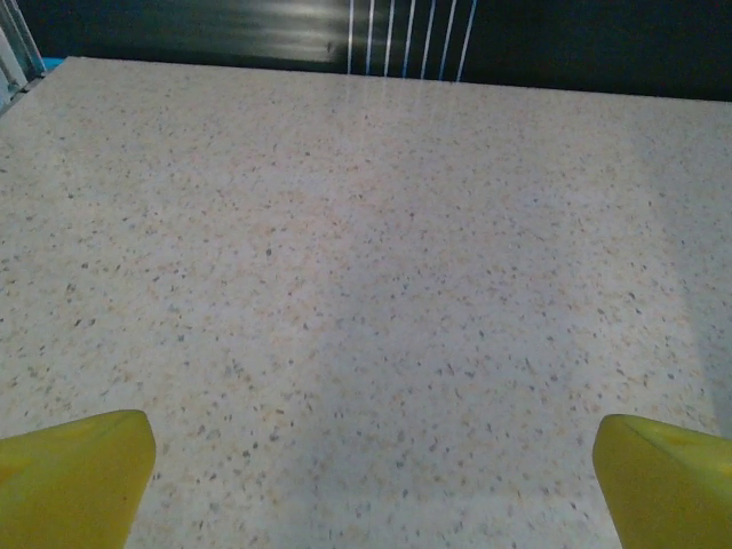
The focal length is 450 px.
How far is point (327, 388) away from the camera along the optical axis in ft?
0.668

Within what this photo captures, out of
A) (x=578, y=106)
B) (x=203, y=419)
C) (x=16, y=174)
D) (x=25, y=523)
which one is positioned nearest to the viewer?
(x=25, y=523)

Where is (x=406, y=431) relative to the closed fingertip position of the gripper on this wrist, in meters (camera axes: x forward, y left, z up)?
(0.099, -0.016, -0.034)

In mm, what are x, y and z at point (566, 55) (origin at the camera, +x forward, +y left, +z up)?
(435, -198, 216)

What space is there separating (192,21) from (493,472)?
1.478 ft

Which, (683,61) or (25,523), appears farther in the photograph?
(683,61)

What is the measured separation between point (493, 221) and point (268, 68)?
0.292 metres

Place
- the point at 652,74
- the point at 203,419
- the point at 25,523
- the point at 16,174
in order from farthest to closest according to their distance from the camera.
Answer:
1. the point at 652,74
2. the point at 16,174
3. the point at 203,419
4. the point at 25,523

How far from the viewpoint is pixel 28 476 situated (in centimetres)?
6.5

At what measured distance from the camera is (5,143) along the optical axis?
1.040 feet

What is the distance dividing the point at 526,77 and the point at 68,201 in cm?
42.1

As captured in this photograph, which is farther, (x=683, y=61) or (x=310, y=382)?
(x=683, y=61)

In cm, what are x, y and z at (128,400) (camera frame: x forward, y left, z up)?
(19.3, 10.4, -5.5)

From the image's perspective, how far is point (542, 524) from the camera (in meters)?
0.170

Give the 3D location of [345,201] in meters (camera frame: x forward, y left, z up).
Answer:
(0.297, 0.013, 0.048)

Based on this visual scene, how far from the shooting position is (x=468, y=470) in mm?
182

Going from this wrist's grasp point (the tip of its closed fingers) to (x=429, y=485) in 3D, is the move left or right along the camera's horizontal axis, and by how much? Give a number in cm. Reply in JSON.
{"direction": "right", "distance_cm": 2.4}

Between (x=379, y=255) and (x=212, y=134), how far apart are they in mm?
178

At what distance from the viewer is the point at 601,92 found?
1.513ft

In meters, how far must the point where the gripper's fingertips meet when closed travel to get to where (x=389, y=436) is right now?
0.103

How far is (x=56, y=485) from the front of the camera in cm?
6.7

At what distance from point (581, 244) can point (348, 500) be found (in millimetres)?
212

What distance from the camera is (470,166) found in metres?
0.336

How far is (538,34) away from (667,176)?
185 mm

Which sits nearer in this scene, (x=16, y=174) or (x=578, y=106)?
(x=16, y=174)

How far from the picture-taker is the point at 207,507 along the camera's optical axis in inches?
6.56

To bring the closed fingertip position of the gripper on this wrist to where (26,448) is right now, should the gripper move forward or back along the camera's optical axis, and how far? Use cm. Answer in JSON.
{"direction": "back", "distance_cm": 2.0}
